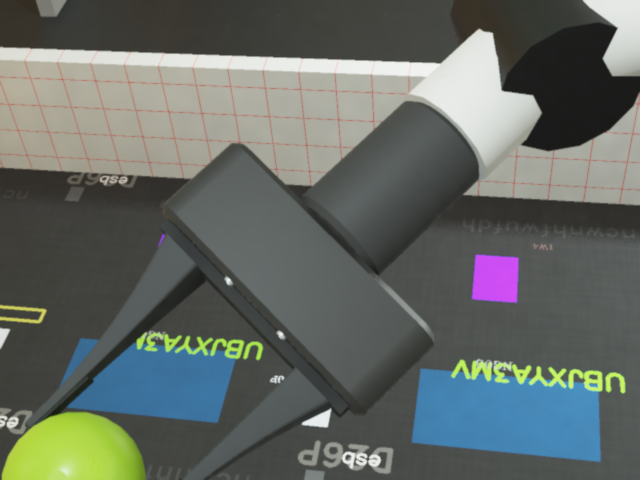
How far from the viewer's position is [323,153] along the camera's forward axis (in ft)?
3.238

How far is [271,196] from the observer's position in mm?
450

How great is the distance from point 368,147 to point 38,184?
68.0cm

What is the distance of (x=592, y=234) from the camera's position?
94.3 centimetres

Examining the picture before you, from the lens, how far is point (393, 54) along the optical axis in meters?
2.406

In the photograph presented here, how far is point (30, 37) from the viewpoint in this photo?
2.579m

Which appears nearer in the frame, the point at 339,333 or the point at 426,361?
the point at 339,333

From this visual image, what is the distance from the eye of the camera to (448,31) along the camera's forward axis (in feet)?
8.063

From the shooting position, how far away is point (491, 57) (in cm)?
45.7

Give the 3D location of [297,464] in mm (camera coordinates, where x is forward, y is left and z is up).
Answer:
(788, 18, -178)

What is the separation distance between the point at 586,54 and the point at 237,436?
0.229m

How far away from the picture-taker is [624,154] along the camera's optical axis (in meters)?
0.926

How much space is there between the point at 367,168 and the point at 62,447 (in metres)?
0.177

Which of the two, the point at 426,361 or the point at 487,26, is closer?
the point at 487,26

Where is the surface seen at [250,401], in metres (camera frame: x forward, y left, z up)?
(0.835, 0.058, -0.135)

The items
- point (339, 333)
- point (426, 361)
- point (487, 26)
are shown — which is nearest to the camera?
point (339, 333)

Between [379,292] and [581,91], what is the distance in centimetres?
13.4

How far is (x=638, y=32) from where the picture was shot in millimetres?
438

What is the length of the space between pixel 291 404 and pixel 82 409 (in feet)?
1.508

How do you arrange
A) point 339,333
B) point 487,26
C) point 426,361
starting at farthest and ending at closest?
point 426,361 → point 487,26 → point 339,333

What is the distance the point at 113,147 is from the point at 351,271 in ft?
2.101

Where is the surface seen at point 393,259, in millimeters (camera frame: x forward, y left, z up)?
(458, -34, -9)
